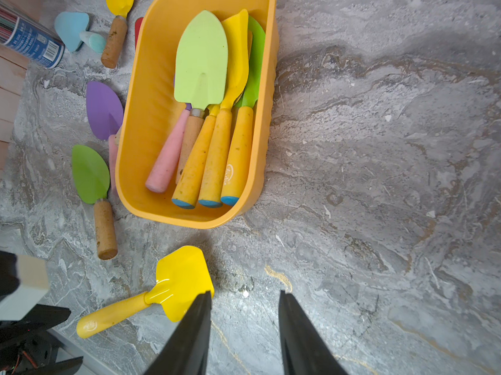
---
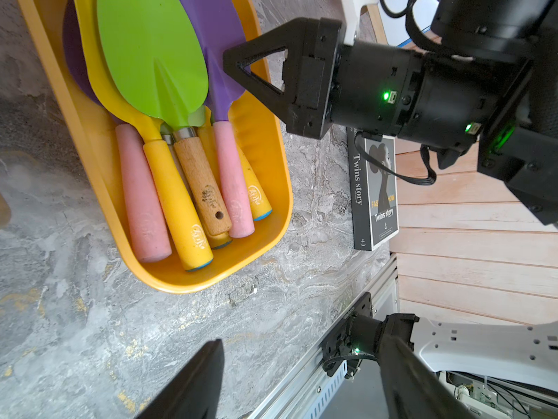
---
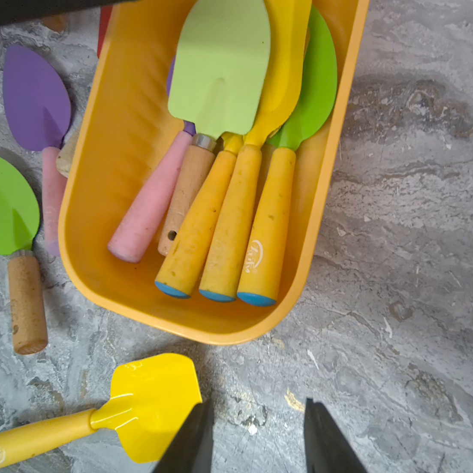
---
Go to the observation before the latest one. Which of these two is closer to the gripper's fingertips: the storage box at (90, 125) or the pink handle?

The pink handle.

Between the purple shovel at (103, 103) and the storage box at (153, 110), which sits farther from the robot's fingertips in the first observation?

The purple shovel.

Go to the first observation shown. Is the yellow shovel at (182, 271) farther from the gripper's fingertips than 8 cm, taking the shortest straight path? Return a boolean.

True

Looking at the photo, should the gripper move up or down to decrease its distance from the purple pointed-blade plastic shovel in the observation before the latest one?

Up.

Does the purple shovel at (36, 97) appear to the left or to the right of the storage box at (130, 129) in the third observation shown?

Left.

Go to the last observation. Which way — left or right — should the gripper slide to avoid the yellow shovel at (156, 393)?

Right.

